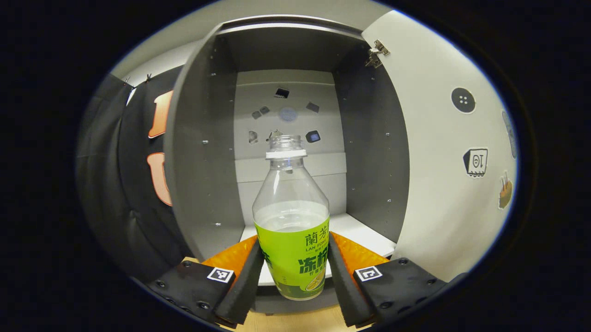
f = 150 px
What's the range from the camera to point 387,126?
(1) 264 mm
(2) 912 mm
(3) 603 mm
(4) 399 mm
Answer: 1
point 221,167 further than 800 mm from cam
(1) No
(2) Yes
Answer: 1
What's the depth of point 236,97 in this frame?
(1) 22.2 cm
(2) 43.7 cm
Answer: 2
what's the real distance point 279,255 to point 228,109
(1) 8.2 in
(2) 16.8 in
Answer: 2
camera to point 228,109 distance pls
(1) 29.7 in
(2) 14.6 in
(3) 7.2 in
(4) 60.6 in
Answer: 2
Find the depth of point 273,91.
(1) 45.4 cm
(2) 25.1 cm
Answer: 1
